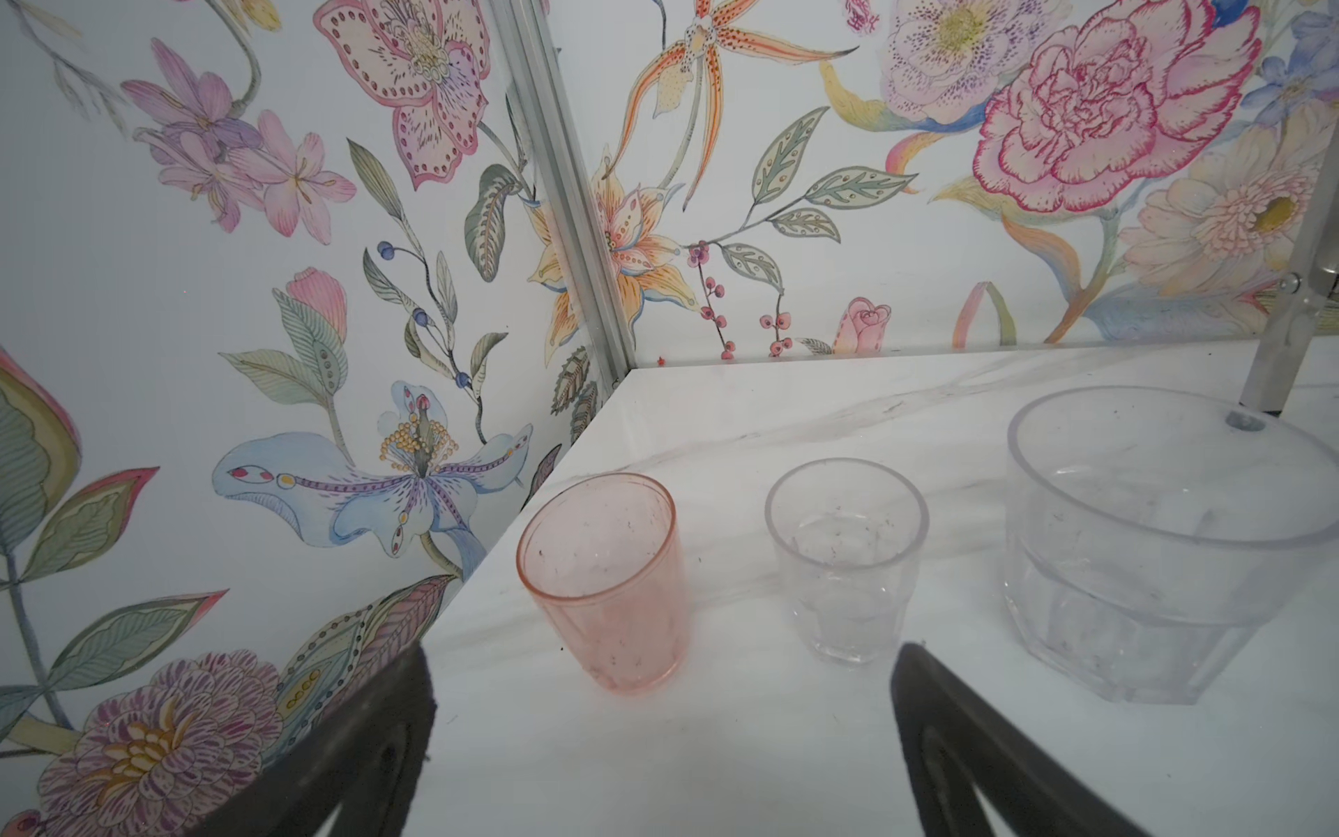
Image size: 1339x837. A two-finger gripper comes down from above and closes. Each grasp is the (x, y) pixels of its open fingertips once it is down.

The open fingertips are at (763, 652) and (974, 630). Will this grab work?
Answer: No

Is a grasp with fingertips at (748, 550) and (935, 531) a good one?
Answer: Yes

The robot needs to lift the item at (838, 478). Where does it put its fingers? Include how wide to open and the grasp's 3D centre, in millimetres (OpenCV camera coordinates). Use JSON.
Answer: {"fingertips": [[749, 553], [953, 565]], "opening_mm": 86, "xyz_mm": [83, 65, 214]}

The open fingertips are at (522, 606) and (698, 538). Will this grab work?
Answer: Yes

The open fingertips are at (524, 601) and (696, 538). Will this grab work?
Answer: Yes

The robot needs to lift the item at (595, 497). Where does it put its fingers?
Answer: [[522, 619], [697, 533]]

